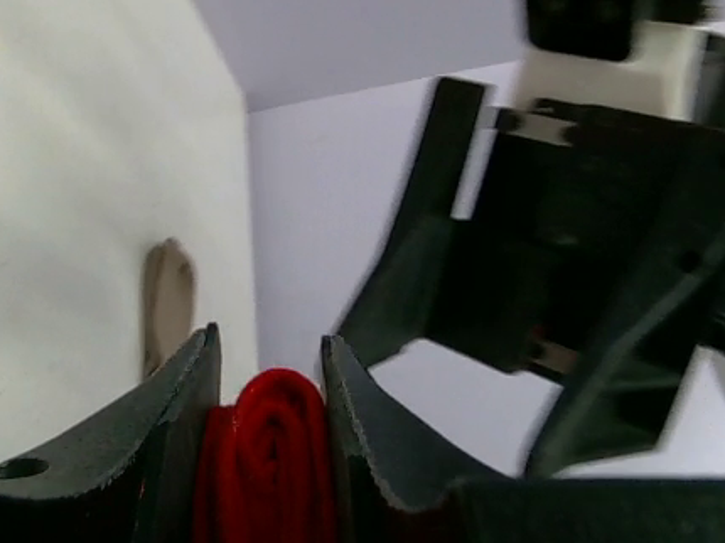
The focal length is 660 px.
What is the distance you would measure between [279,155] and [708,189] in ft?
2.50

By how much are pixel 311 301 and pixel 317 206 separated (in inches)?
5.16

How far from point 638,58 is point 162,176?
16.87 inches

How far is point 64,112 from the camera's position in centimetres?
41.2

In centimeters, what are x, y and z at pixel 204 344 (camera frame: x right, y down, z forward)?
(-3.1, 1.5, 12.9)

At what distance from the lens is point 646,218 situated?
223 mm

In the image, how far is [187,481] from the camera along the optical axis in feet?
0.32

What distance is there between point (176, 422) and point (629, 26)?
0.20 meters

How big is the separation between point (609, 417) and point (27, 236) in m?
0.30

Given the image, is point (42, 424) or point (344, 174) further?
point (344, 174)

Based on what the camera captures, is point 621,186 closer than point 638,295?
No

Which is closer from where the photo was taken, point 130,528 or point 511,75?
point 130,528

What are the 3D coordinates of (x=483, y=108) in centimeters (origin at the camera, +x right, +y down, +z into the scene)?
(4.2, -5.7, 23.6)

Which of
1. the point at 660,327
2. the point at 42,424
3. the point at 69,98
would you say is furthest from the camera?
the point at 69,98

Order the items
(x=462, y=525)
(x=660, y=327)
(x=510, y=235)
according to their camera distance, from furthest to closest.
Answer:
(x=510, y=235), (x=660, y=327), (x=462, y=525)

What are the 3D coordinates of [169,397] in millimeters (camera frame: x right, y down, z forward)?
(-30, 19, 99)

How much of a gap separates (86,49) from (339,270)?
0.46 metres

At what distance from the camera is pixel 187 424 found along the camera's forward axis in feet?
0.32

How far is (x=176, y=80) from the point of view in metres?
0.64

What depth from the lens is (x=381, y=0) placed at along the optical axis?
0.77 m

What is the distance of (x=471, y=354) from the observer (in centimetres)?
25.7

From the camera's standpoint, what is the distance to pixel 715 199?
0.653 feet

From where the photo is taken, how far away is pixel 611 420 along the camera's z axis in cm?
21.3
